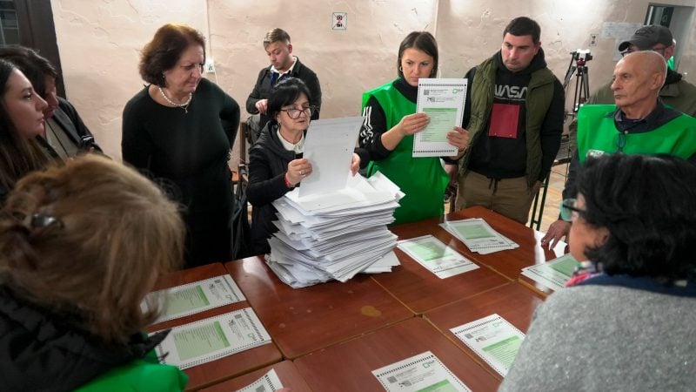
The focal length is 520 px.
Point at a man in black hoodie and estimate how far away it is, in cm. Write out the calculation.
Location: (510, 125)
Opposite edges: (498, 212), (527, 18)
Size in pixels = √((527 - 498)² + (212 - 18)²) = 196 px
Actual size ≈ 83.4 cm
Depth = focal length · actual size / size in pixels = 520 · 83.4 / 196 = 221.3 cm
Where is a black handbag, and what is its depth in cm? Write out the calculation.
Location: (240, 219)
Opposite edges: (238, 259), (241, 165)
Size in pixels = √((241 - 238)² + (259 - 165)²) = 94 px
Actual size ≈ 35.3 cm
Depth = focal length · actual size / size in pixels = 520 · 35.3 / 94 = 195.3 cm
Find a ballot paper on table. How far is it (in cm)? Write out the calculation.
Location: (212, 339)
Opposite edges: (157, 353), (263, 326)
Size in pixels = √((263 - 157)² + (353 - 326)²) = 109 px
Actual size ≈ 26.8 cm
Depth = focal length · actual size / size in pixels = 520 · 26.8 / 109 = 127.9 cm
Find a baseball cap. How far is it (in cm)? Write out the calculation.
Location: (648, 37)
Opposite edges: (619, 45), (671, 32)
Size in pixels = √((671 - 619)² + (45 - 32)²) = 54 px
Actual size ≈ 27.9 cm
Depth = focal length · actual size / size in pixels = 520 · 27.9 / 54 = 268.7 cm
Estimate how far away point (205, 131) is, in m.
1.89
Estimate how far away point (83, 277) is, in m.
0.85
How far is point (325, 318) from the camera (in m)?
1.36
